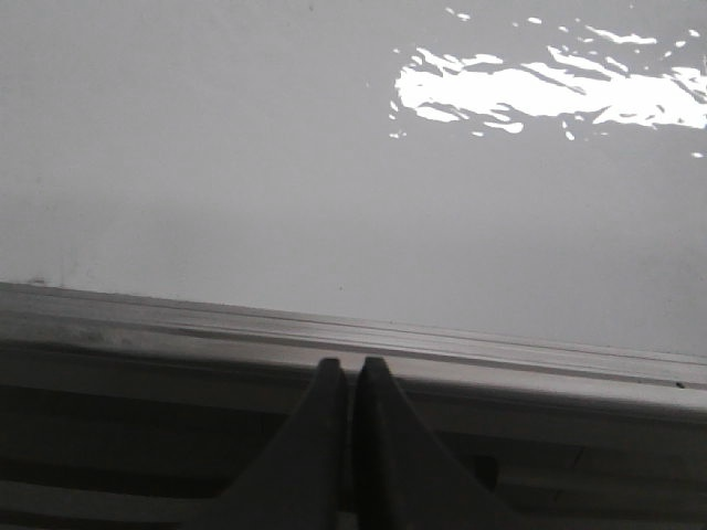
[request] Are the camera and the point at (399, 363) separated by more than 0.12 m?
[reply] yes
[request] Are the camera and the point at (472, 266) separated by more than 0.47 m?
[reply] no
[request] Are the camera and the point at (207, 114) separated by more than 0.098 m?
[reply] yes
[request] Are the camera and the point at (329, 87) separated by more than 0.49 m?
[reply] no
